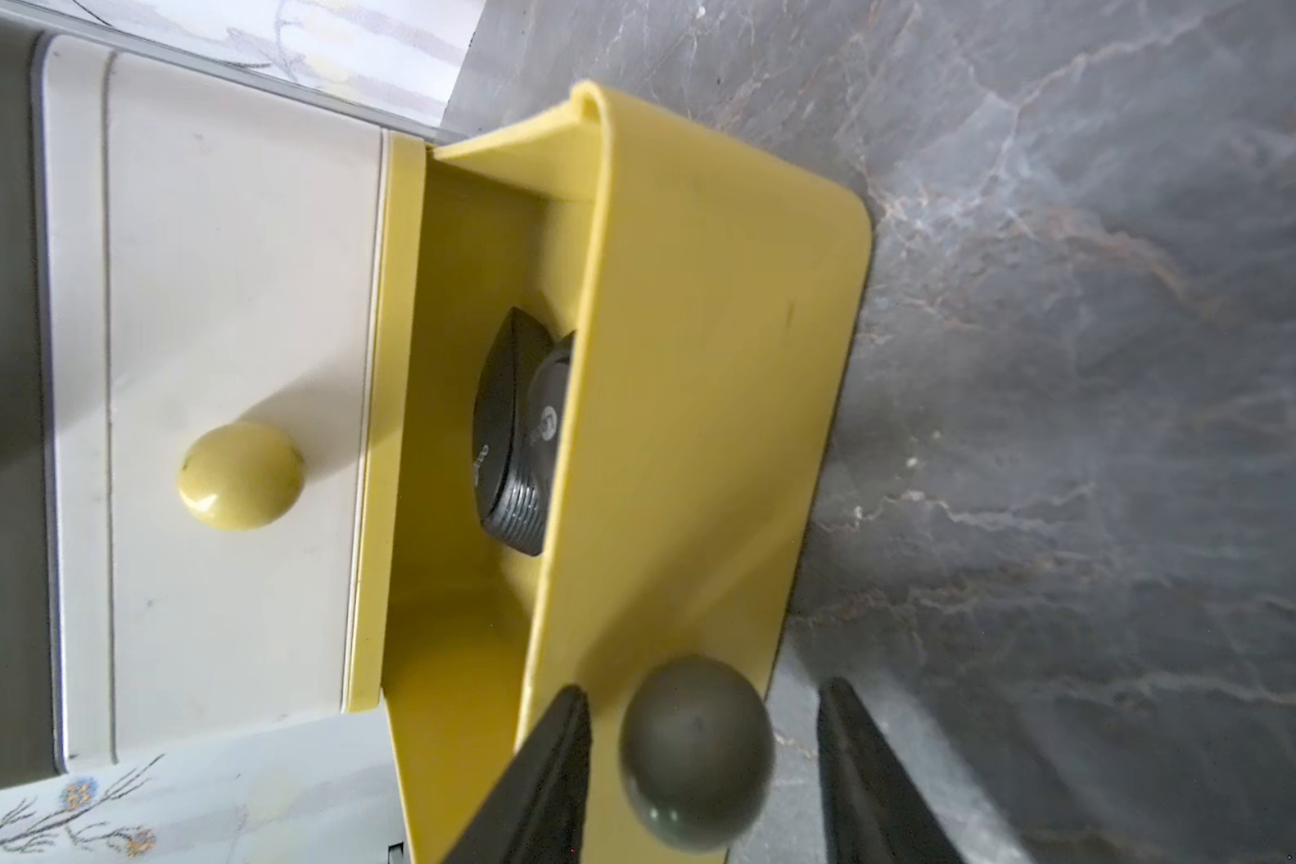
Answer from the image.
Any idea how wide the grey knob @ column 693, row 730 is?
It measures about 25 millimeters.

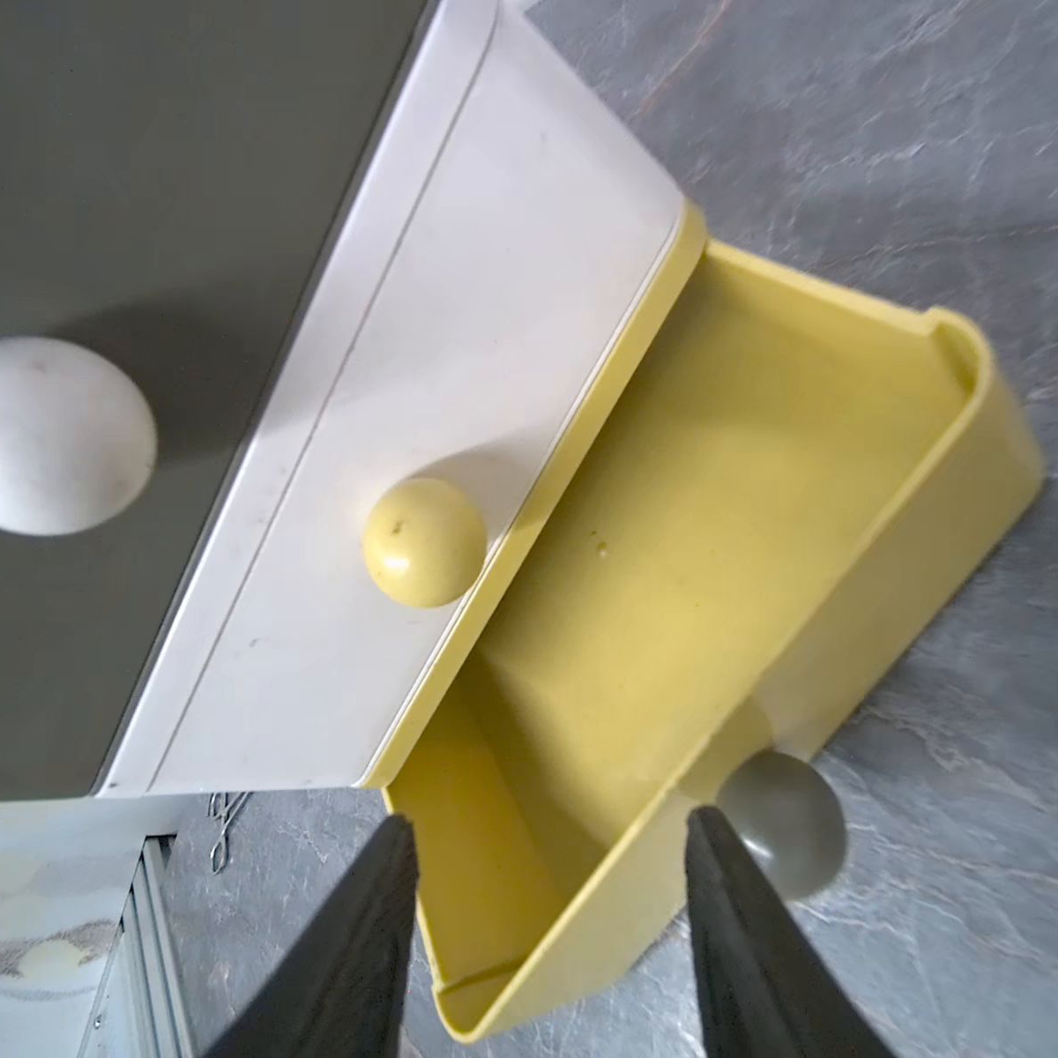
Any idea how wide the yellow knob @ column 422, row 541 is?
It measures about 26 millimeters.

